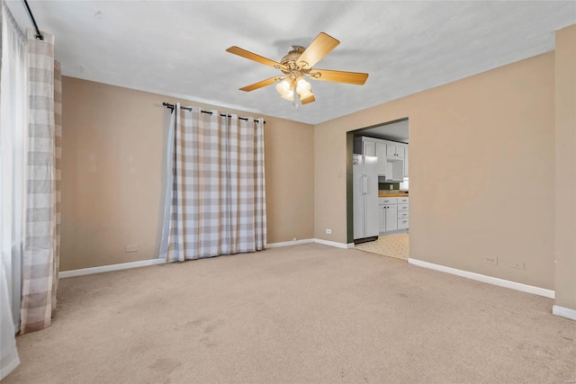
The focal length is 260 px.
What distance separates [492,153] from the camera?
2.96m

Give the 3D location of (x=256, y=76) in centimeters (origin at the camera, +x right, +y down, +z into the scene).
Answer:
(-39, -141, 316)

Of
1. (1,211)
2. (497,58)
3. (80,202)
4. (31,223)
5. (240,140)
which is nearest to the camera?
(1,211)

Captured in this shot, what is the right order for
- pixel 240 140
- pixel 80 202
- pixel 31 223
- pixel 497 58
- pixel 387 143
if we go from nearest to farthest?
pixel 31 223 < pixel 497 58 < pixel 80 202 < pixel 240 140 < pixel 387 143

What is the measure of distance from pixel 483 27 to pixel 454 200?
1.91 meters

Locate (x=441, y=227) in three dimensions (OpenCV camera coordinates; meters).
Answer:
(2.03, 0.46, 3.42)

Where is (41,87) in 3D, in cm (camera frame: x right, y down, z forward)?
(-190, -81, 200)

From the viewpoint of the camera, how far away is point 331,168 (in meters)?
5.12

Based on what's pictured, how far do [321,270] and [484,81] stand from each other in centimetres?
300

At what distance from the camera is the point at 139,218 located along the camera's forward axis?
363 cm

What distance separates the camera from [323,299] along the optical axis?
250 centimetres

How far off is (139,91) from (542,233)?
5.12 metres

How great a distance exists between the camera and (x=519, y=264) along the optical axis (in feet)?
9.00

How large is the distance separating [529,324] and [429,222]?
164cm

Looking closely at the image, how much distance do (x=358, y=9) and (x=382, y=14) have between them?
219mm

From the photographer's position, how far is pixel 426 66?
2896 mm

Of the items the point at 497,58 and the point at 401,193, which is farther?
the point at 401,193

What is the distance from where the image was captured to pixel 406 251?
4637 mm

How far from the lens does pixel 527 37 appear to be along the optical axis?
2.35m

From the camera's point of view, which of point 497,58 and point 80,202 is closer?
point 497,58

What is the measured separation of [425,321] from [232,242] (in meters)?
3.00

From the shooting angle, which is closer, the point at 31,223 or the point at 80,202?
the point at 31,223

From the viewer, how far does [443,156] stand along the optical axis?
341 centimetres
